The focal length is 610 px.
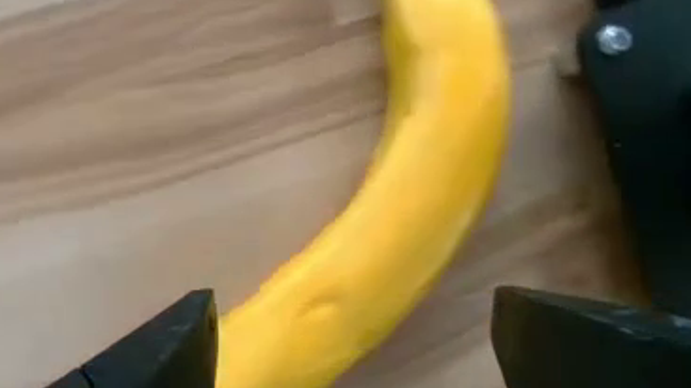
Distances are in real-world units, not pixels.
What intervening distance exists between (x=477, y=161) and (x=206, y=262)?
0.297ft

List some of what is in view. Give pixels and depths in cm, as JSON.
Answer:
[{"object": "banana", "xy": [385, 226], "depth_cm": 16.9}]

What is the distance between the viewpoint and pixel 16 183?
186mm

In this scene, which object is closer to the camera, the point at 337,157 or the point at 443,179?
the point at 443,179

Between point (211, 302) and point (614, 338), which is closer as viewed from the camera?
point (614, 338)

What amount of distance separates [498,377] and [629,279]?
58 millimetres

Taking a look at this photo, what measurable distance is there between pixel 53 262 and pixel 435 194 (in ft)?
0.395

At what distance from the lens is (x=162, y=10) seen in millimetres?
196

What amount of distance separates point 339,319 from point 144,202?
7.6cm

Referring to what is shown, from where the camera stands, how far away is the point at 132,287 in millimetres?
191

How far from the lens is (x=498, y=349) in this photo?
106mm

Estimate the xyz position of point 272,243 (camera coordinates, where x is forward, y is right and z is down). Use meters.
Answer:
(0.200, -0.024, 0.016)

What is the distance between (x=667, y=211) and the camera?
19.7 centimetres

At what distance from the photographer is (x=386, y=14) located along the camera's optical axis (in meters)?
0.188

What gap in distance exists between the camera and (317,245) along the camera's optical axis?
170 mm

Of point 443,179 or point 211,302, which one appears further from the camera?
point 443,179

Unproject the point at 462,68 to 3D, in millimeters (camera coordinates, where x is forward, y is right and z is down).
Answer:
(179, 33, -36)

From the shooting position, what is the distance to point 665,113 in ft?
0.645
